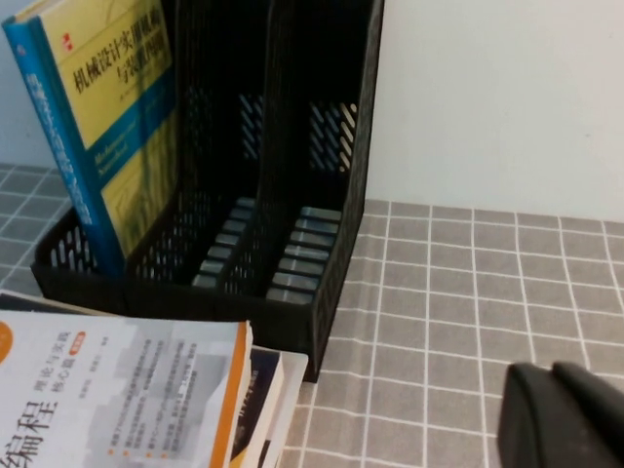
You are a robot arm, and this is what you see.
**Question:** Does the camera see pixel (180, 448) from a shorter distance than pixel (383, 426)?
**Answer:** yes

**Question:** Tell me the distance from the camera to pixel (284, 205). (in cm) Leave out the unit.
**Answer:** 63.1

**Question:** What's the distance to pixel (52, 104) from the camera position, in cm? Leave out the unit.
**Answer:** 47.0

**Question:** From where this photo was taken, how far away is pixel (204, 273), in cm? Leave out the unit.
**Answer:** 61.8

**Question:** Can you measure pixel (284, 205) to pixel (383, 426), in cm? Leave out the unit.
**Answer:** 25.5

**Question:** What is the distance between the camera and pixel (431, 113), in cm? Leave out the unit.
**Answer:** 63.5

**Question:** Are the camera and pixel (199, 218) separated by more than 90 centimetres?
**Answer:** no

